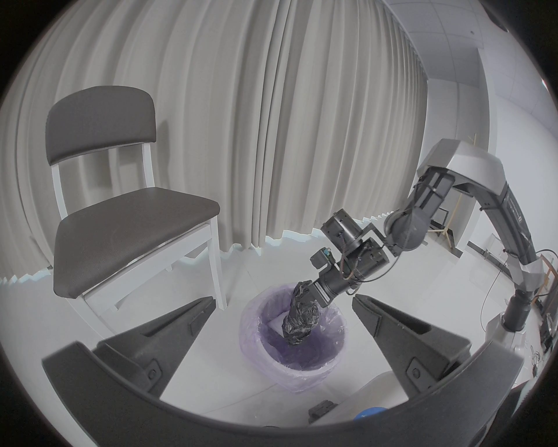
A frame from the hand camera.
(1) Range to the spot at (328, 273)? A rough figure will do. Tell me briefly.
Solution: That's 0.27m.
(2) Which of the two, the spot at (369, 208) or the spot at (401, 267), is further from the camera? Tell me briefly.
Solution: The spot at (369, 208) is the farther one.
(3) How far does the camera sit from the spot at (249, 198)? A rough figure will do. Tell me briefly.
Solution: It's roughly 0.75m from the lens.
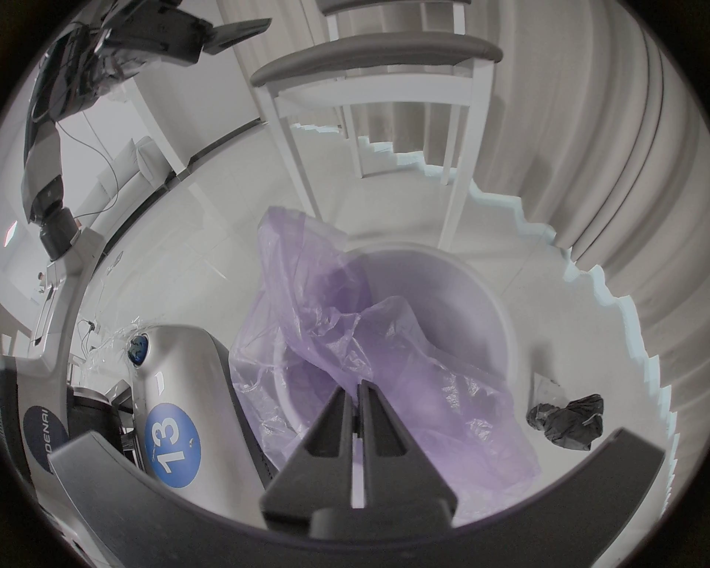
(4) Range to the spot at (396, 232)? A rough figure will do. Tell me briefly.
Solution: That's 0.54m.
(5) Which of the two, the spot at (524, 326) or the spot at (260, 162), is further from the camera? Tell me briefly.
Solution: The spot at (260, 162) is the farther one.
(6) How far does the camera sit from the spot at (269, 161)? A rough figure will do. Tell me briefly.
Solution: It's roughly 1.04m from the lens.
